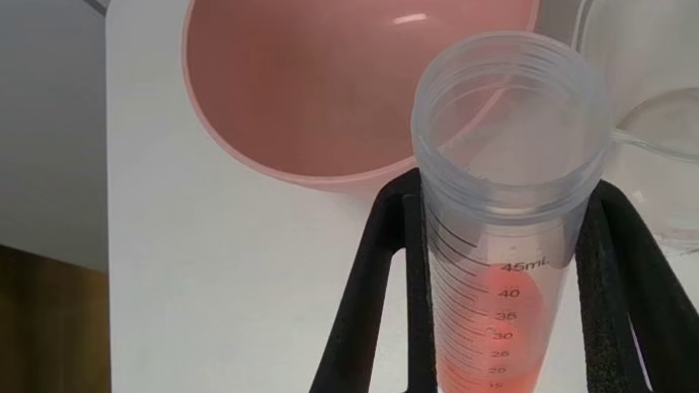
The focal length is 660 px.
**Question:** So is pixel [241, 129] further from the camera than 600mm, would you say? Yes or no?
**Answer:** No.

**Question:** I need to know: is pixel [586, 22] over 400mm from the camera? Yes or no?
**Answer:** No.

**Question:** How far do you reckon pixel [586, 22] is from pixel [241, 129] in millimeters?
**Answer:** 150

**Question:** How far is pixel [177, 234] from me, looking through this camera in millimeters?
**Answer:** 355

